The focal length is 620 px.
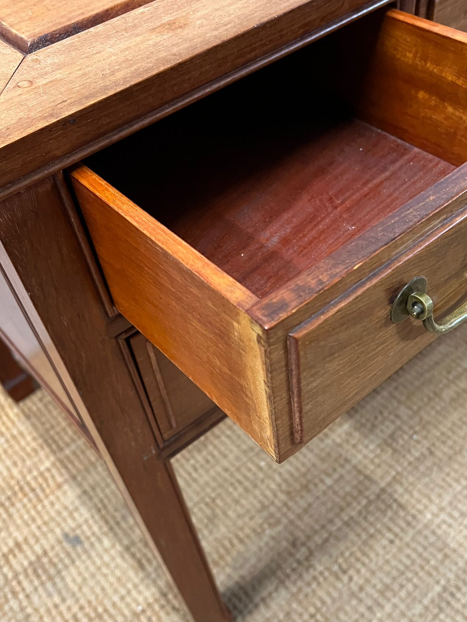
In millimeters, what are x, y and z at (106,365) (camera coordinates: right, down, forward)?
(-89, 39, 437)

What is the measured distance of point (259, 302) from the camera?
266 millimetres

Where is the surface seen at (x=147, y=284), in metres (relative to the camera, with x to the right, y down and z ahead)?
(-0.05, -0.01, 0.34)

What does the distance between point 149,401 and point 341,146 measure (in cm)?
26

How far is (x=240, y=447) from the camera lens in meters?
0.94

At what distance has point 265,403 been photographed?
11.8 inches

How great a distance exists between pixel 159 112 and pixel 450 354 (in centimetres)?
78

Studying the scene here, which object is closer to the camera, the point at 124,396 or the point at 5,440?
the point at 124,396

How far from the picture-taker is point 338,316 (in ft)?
0.94

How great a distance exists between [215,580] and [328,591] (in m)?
0.15

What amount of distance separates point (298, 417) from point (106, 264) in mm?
148

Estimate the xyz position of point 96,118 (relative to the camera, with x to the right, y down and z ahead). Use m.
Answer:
(-0.07, -0.10, 0.32)

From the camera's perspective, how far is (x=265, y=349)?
265 mm

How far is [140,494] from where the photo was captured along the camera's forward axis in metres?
0.54

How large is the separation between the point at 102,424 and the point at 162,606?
1.45 feet

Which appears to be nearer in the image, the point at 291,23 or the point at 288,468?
the point at 291,23

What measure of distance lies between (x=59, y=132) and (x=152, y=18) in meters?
0.11

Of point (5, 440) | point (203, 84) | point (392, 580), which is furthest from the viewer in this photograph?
point (5, 440)

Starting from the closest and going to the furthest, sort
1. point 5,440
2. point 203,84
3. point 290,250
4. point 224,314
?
1. point 224,314
2. point 203,84
3. point 290,250
4. point 5,440

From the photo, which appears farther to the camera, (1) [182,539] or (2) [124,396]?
(1) [182,539]

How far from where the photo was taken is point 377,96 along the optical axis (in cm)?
51

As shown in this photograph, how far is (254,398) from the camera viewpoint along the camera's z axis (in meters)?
0.31

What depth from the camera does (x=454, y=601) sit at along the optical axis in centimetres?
75
